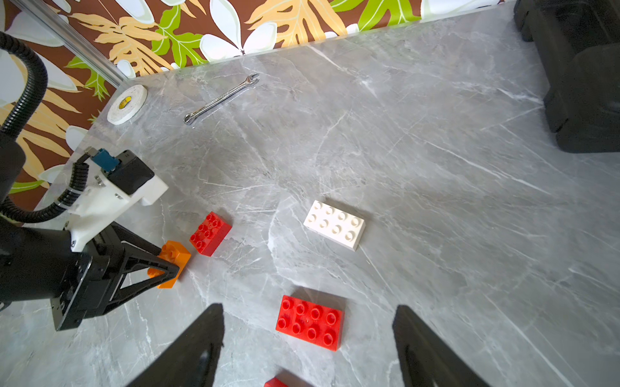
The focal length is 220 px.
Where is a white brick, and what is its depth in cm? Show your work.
Pixel: (333, 225)
Edge pixels: (307, 214), (361, 236)
Size in pixels = sqrt((361 - 307)**2 + (236 - 214)**2) = 58 px
Real size ~ 6.6 cm
Distance from the camera = focal length * real size / size in pixels = 220 * 6.6 / 58 = 25.0 cm
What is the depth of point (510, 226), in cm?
21.1
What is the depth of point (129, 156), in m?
0.218
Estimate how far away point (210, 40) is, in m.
0.525
